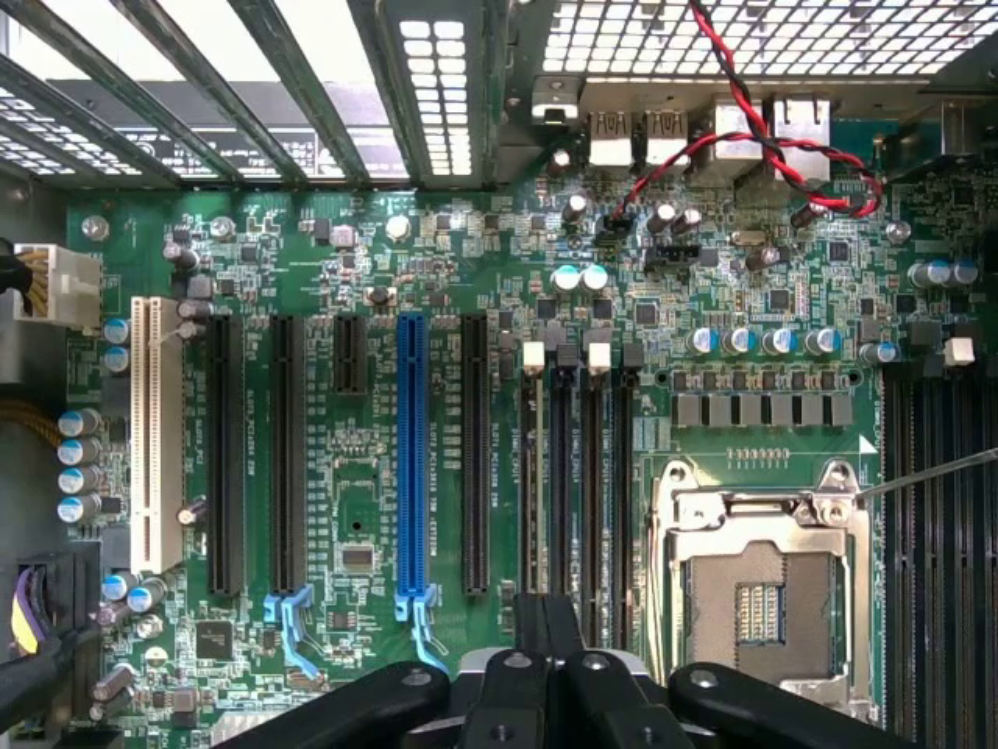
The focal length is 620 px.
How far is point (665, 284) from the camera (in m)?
0.208
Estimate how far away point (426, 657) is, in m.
0.195
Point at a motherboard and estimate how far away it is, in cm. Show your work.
Pixel: (371, 414)
Opposite edges: (67, 468), (882, 440)
Apparent size = √((882 − 67)² + (468 − 440)²) = 815 px
Physical size ≈ 27.0 cm
Distance = focal length × physical size / apparent size = 620 × 27.0 / 815 = 20.5 cm
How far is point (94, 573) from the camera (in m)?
0.198
